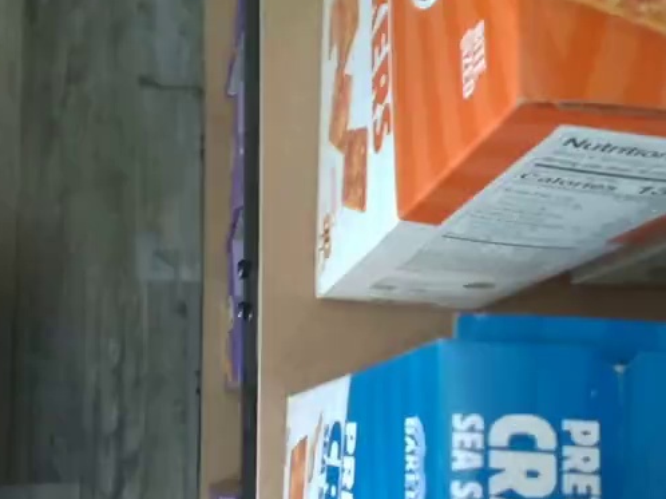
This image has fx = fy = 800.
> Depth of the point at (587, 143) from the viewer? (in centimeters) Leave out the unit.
15.7
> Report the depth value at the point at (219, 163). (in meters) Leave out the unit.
1.027
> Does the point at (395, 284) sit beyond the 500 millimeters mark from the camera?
No.
